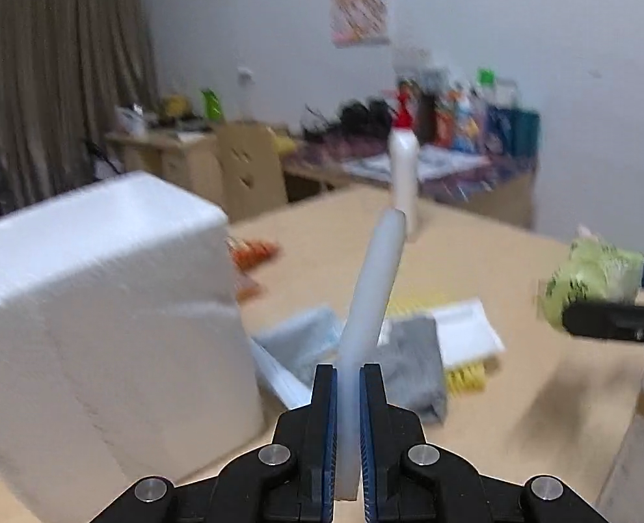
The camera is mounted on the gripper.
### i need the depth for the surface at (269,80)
1.933 metres

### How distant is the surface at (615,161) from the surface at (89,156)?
3.135 metres

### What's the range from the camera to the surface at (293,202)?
1.187 metres

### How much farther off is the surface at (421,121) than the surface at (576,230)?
0.160 metres

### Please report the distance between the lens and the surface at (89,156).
2.591 metres

